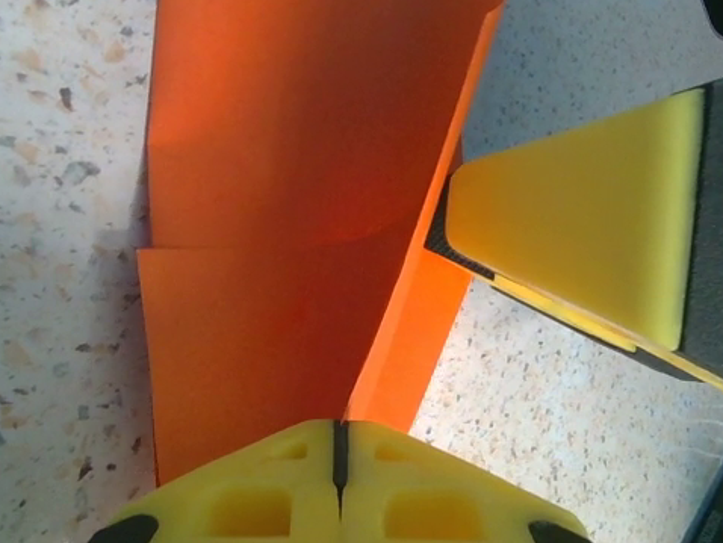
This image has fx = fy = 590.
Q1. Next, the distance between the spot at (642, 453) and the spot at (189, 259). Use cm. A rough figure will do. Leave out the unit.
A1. 27

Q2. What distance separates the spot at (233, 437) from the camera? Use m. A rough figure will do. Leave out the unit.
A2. 0.11

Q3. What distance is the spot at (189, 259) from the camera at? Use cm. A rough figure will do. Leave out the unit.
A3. 11

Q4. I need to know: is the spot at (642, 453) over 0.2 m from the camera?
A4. Yes

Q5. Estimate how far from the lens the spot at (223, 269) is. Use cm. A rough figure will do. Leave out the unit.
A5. 11

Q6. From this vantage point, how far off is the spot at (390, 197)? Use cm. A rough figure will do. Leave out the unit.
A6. 13

